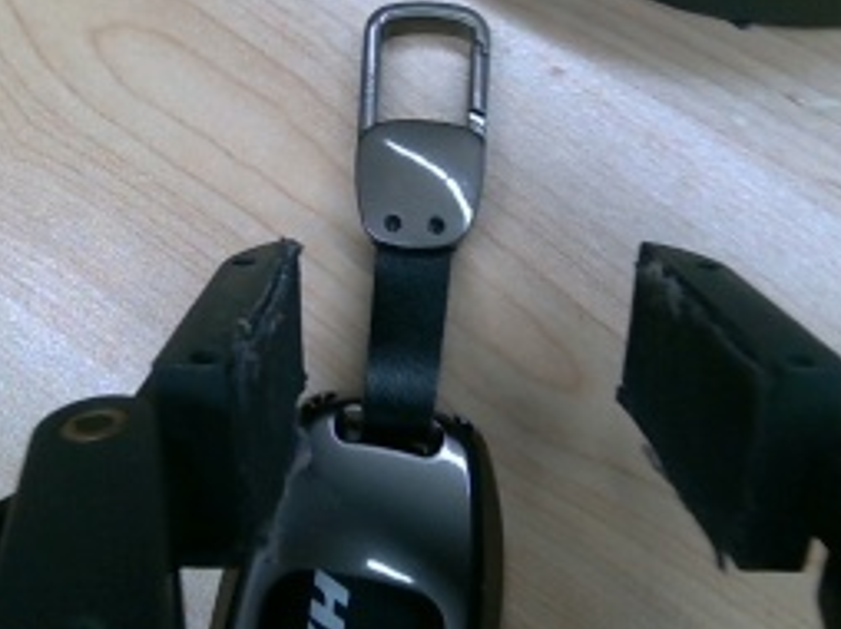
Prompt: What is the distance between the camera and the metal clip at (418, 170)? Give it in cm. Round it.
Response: 10 cm

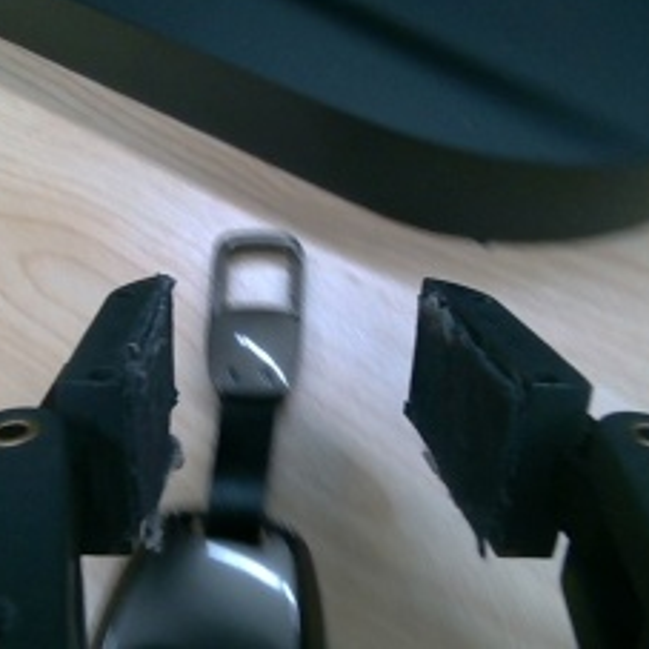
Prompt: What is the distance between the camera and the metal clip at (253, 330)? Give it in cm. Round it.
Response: 14 cm

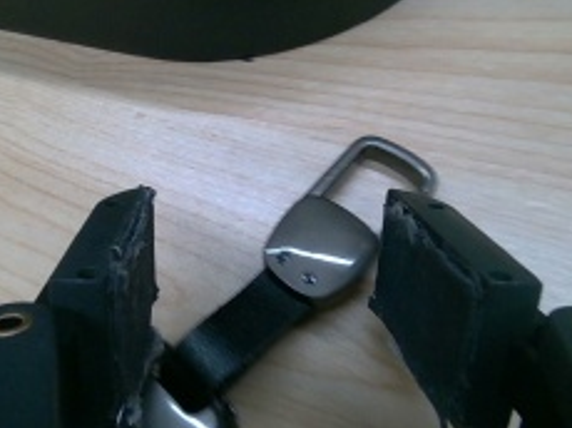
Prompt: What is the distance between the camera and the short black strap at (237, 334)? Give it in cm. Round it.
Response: 11 cm

